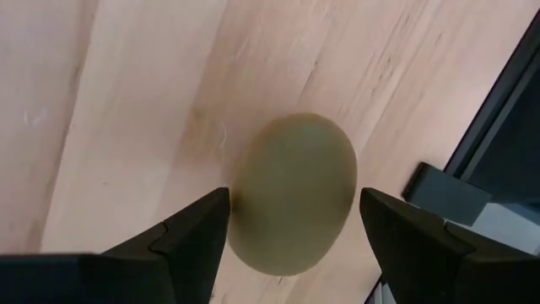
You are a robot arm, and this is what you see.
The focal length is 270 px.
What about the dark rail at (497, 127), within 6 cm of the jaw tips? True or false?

False.

